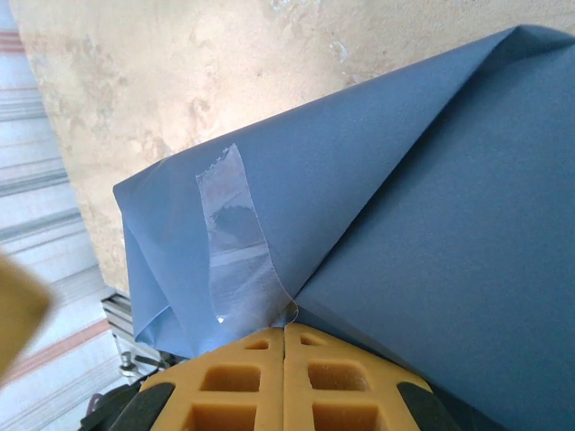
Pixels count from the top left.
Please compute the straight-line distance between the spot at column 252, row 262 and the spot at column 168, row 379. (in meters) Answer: roughly 0.037 meters
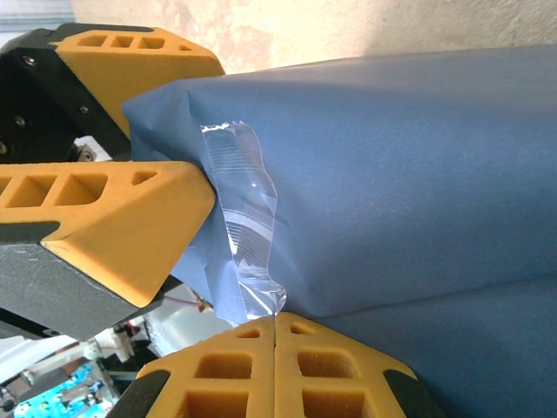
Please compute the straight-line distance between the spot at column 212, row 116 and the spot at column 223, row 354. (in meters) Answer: roughly 0.055 meters
